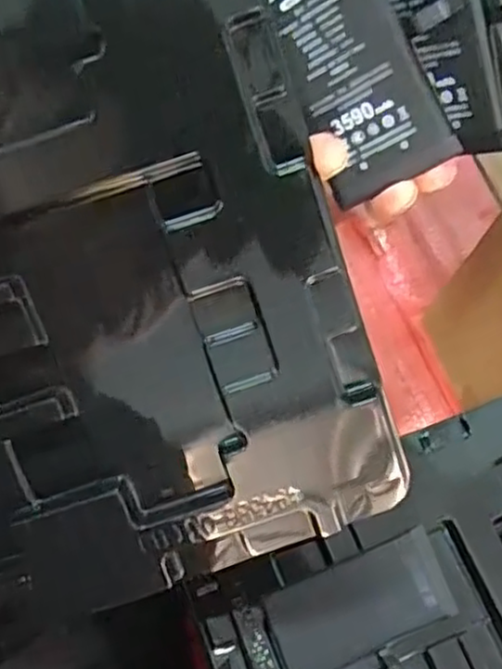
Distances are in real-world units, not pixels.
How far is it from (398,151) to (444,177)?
0.060 feet

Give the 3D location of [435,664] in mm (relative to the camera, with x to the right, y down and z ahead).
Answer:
(86, 155, 319)

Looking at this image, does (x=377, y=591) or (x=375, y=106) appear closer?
(x=375, y=106)

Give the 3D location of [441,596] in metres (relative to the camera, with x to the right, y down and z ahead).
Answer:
(0.092, 0.126, 0.331)

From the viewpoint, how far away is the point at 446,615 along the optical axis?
0.33 meters

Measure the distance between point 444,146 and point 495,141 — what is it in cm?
1.6

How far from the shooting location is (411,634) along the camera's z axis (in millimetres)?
324

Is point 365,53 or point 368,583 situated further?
point 368,583

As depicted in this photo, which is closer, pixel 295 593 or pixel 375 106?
pixel 375 106

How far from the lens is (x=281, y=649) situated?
12.35 inches

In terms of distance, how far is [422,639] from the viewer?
12.75 inches

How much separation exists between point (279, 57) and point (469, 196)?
1097 mm

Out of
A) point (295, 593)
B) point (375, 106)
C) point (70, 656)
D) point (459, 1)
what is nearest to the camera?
point (459, 1)

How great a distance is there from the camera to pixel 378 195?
24.5 centimetres

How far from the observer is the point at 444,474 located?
358mm

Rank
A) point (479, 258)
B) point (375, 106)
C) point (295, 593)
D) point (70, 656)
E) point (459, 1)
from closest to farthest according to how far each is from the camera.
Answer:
point (459, 1) < point (375, 106) < point (70, 656) < point (295, 593) < point (479, 258)

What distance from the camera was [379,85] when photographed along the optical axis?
0.744 feet

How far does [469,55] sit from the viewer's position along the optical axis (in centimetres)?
21.3

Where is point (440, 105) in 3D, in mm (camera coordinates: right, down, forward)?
(59, -71, 226)

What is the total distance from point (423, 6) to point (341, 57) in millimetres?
28

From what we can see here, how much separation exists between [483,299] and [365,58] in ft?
2.53

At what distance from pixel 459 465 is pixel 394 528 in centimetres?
5.2

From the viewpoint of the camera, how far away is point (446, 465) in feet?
1.18
